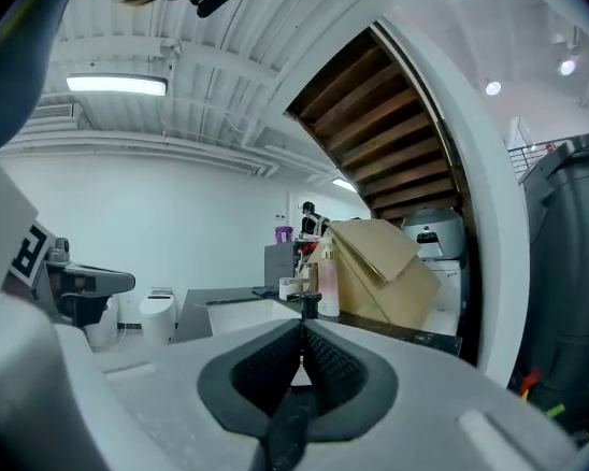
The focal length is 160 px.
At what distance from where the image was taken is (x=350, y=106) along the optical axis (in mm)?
1353

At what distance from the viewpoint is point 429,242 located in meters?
1.008

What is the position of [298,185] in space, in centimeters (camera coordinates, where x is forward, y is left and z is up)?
(323.5, -7.0, 101.7)

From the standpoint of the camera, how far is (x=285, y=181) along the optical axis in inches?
121.59

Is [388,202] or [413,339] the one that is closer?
[413,339]

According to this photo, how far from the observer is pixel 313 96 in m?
1.475

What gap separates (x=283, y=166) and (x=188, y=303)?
2.914 metres

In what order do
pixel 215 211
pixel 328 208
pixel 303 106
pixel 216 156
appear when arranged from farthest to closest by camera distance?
1. pixel 328 208
2. pixel 215 211
3. pixel 216 156
4. pixel 303 106

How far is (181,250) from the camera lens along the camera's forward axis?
208.5 centimetres

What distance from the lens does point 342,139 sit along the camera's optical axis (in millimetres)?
1708

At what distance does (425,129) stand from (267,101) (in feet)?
5.331

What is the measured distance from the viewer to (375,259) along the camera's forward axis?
436 mm

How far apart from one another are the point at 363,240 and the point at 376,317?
0.245m

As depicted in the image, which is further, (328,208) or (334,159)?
(328,208)

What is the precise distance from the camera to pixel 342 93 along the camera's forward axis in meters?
1.329

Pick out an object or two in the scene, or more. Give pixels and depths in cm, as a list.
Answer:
- dark bottle (307,304): 20.7 cm

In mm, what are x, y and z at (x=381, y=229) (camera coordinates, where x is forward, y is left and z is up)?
(655, -377, 27)

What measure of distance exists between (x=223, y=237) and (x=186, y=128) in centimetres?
174.1
